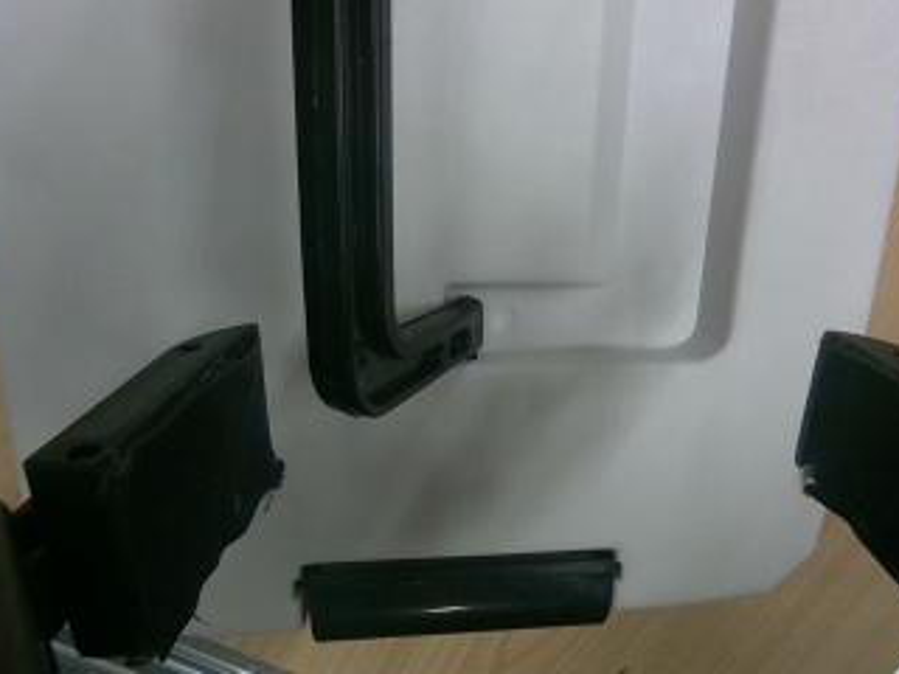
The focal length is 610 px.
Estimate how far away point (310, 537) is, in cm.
12.9
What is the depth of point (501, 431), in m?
0.127
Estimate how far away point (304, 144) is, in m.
0.069
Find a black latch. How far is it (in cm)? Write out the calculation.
Location: (459, 596)
Opposite edges: (305, 603), (614, 587)
Apparent size = √((614 - 305)² + (603 - 587)²) = 309 px
True size ≈ 6.7 cm
Depth = focal length · true size / apparent size = 610 · 6.7 / 309 = 13.2 cm
